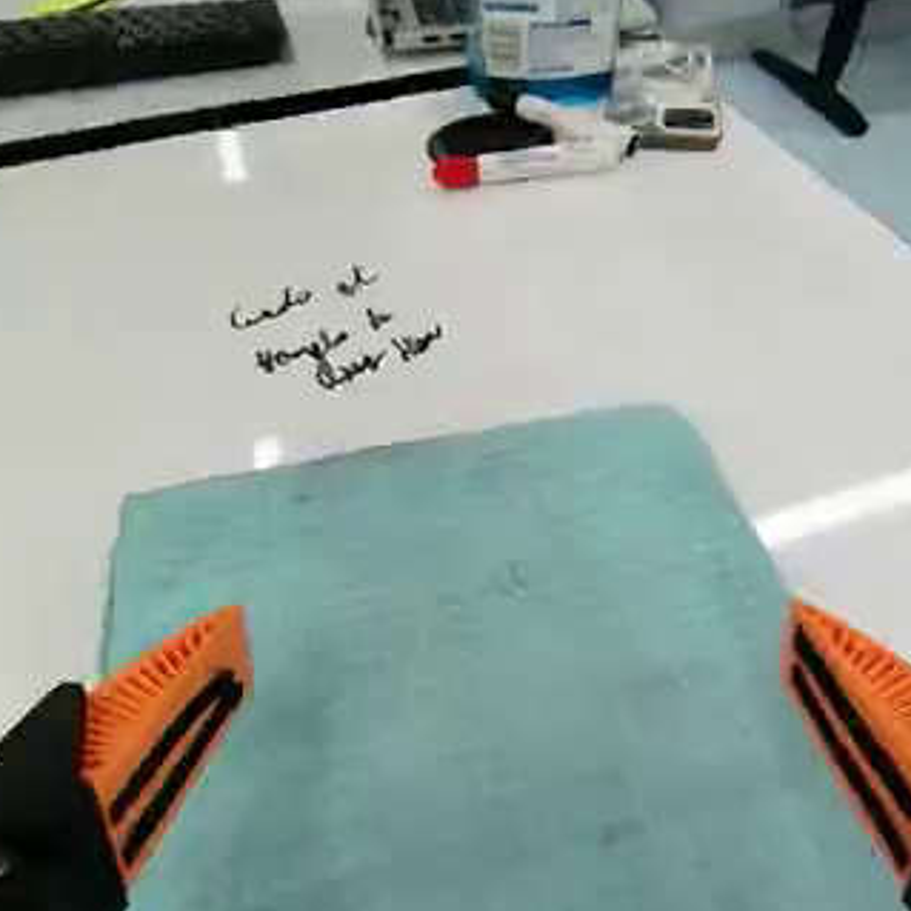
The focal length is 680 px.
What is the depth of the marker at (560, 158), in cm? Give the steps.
True size ≈ 13.3 cm
Edges: (432, 175), (630, 150)
Size in pixels = √((630 - 432)² + (175 - 150)²) = 200 px
Depth = focal length · true size / size in pixels = 680 · 13.3 / 200 = 45.2 cm
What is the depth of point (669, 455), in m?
0.298
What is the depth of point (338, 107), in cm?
53.6
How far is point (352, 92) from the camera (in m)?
0.533
